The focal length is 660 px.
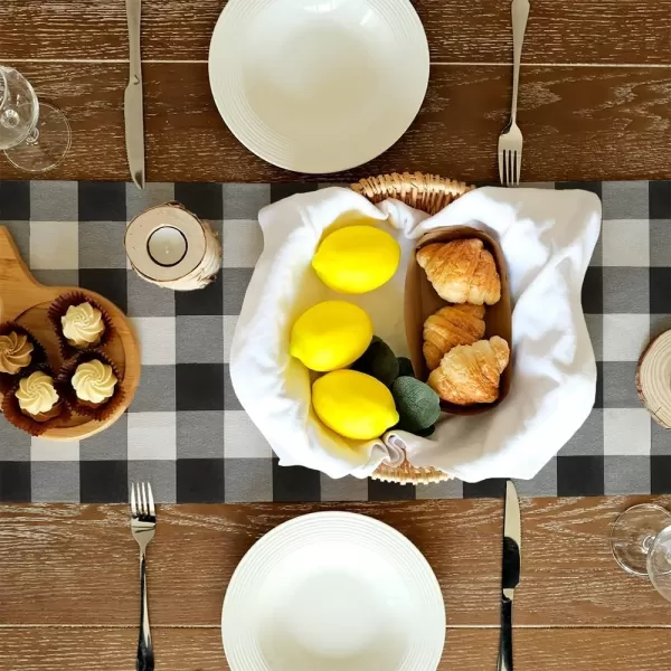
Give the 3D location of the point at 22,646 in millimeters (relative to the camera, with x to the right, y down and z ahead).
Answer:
(-389, 387, 824)

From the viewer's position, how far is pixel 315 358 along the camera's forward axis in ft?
2.22

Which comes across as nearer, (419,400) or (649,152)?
(419,400)

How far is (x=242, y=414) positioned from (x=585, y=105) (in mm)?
576

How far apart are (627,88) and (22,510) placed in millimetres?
919

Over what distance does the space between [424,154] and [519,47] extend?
177 mm

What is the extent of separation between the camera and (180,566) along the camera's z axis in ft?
2.69

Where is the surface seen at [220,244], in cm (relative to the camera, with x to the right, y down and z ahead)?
(-14, -11, 81)

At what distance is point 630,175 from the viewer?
0.83 m

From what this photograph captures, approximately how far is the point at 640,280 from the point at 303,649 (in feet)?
2.01

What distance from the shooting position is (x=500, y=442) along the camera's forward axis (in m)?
0.67

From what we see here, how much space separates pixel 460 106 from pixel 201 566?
66 centimetres

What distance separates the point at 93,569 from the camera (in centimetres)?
82

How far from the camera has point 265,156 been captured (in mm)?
789

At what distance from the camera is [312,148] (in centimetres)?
80

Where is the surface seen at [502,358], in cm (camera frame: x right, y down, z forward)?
(18, 2, 70)

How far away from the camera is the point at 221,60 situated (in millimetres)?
786

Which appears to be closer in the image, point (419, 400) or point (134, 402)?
point (419, 400)

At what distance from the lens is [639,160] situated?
0.83 metres

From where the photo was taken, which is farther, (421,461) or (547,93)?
(547,93)

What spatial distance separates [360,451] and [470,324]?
0.59 feet
